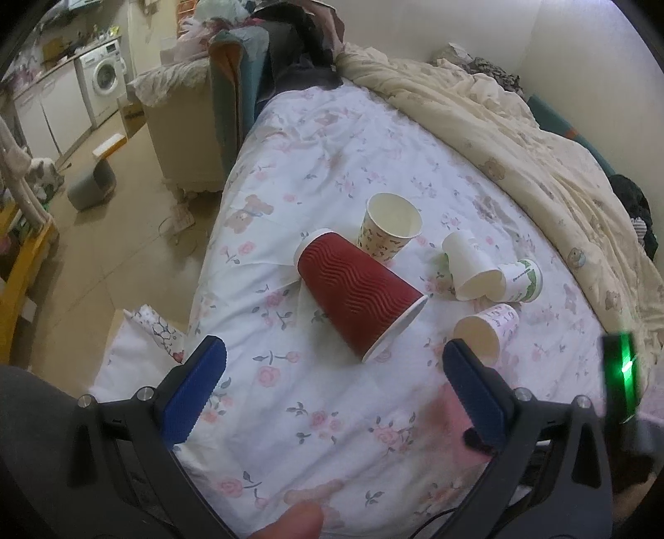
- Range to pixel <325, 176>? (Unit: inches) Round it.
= 15
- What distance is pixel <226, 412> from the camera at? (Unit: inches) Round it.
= 7
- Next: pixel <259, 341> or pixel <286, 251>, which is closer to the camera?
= pixel <259, 341>
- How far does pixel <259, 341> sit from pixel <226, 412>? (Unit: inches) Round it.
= 3
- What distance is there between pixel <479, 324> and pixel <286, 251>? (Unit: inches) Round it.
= 9
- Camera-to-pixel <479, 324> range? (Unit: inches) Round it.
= 10
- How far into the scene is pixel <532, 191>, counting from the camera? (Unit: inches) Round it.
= 17
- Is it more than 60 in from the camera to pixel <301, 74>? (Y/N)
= N
